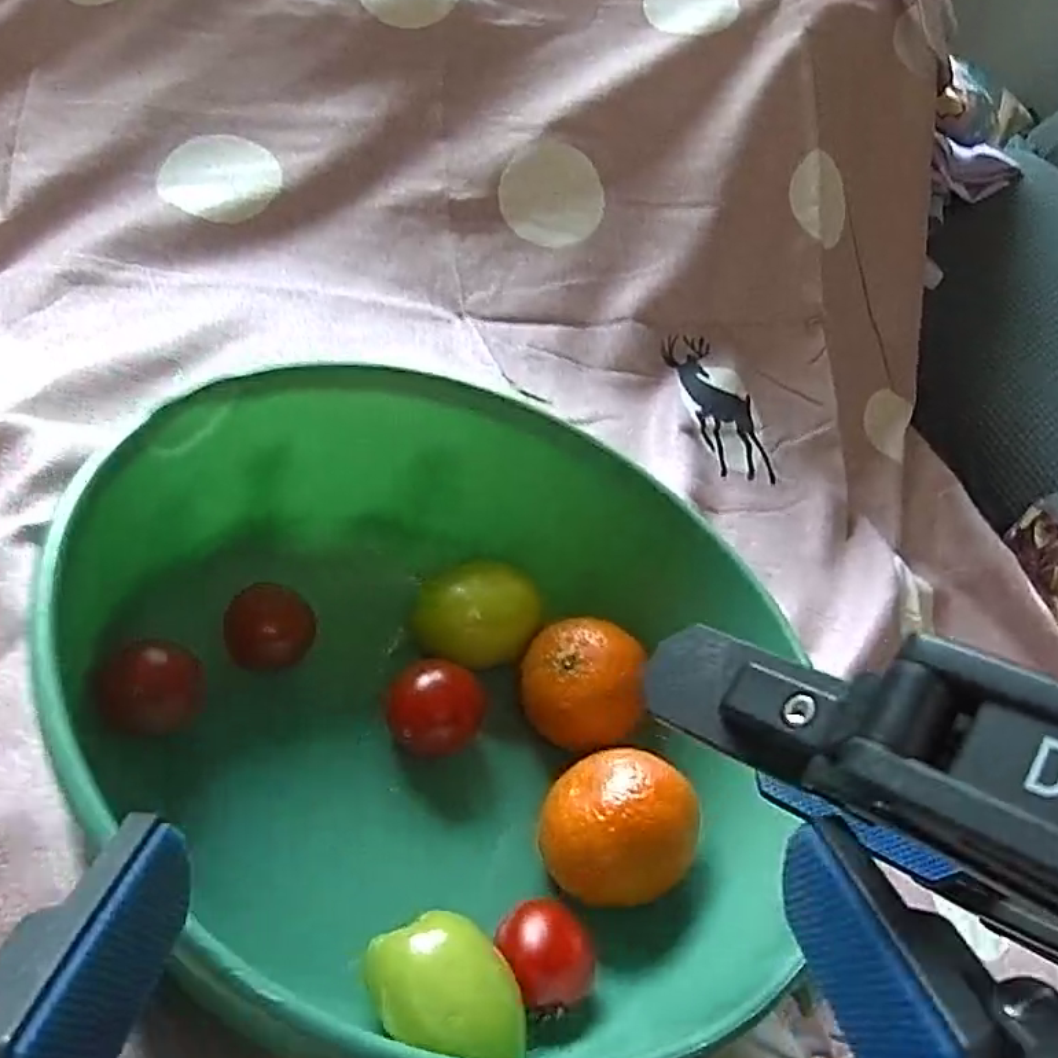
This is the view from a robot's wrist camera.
Q: Edge to edge, how wide is the red tomato located at [436, 702]? A rough figure will do.
A: 3 cm
Q: What is the distance between the red tomato located at [436, 702] and the green bowl located at [344, 487], measured point to point? A rough figure will do.
A: 8 cm
Q: At what distance from the camera does the red tomato located at [436, 702] appear? A rough figure will do.
A: 24 cm
